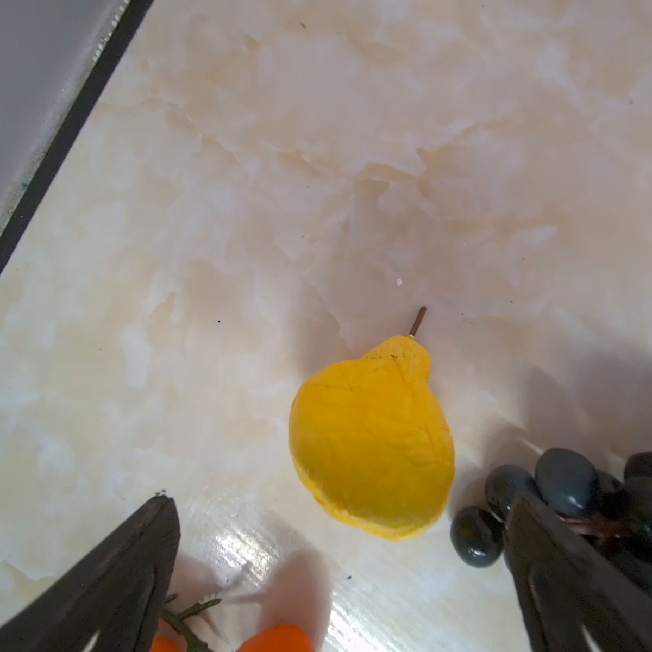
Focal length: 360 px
What distance separates the small yellow pear-shaped fruit at column 368, row 440 from the camera? A rough figure will do. Tell me briefly.

4 inches from the camera.

